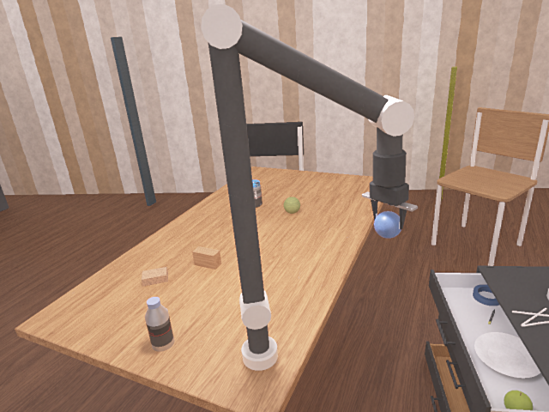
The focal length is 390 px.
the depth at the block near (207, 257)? 1.270 m
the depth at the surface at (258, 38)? 0.625 m
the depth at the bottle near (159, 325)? 0.928 m
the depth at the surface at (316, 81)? 0.665 m
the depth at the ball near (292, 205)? 1.580 m
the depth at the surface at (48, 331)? 1.053 m
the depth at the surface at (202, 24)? 0.594 m
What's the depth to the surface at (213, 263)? 1.268 m
